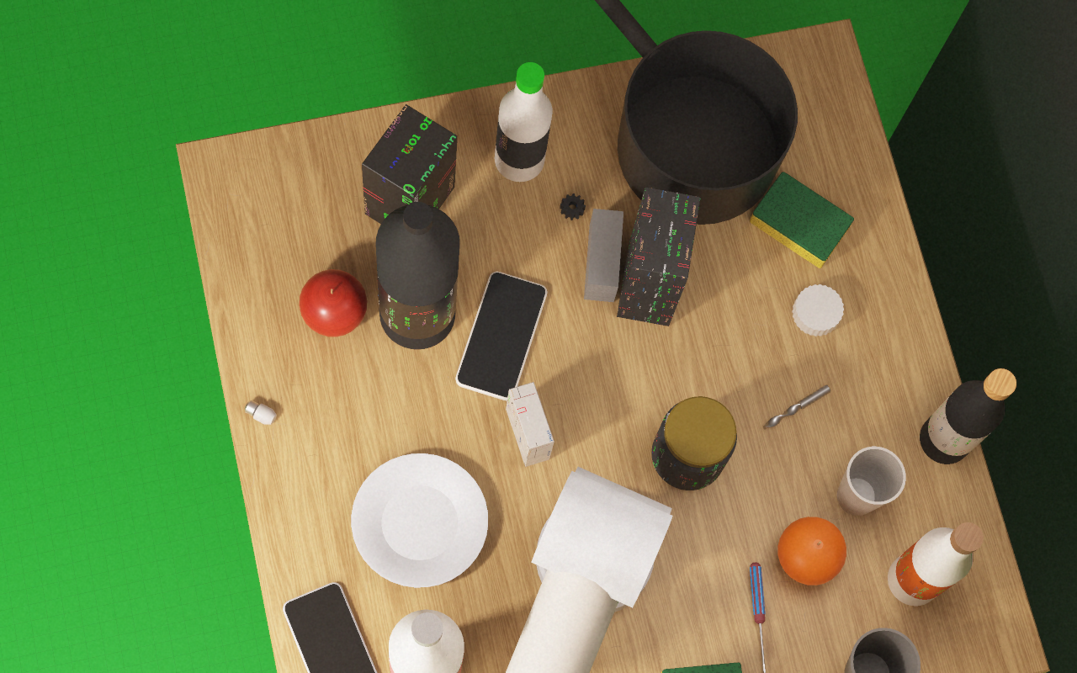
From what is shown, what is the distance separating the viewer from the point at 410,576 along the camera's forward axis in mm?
2165

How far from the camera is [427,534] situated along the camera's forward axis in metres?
2.192

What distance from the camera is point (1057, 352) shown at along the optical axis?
7.978 feet

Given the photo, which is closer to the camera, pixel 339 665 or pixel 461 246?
pixel 339 665

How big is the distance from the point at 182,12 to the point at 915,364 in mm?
1364

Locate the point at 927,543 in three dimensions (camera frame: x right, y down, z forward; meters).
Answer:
(0.410, 0.218, 2.068)

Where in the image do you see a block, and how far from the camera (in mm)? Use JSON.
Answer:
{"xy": [603, 255], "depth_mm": 2252}

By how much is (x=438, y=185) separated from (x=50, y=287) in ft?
2.982

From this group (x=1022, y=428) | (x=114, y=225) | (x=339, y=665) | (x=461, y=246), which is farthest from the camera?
(x=114, y=225)

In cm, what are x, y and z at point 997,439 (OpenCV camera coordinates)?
(63.2, 14.2, 270.4)

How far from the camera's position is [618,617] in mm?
2180

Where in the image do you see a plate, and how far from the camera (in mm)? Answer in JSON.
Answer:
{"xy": [419, 520], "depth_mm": 2196}

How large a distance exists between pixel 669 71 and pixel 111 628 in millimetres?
1125

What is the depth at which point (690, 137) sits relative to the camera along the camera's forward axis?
7.740 feet

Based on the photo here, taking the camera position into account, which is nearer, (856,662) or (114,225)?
(856,662)

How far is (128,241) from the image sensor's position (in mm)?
2936

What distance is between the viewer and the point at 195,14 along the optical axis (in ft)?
10.029

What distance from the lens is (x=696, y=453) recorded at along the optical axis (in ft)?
6.983

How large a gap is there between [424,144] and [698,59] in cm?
37.8
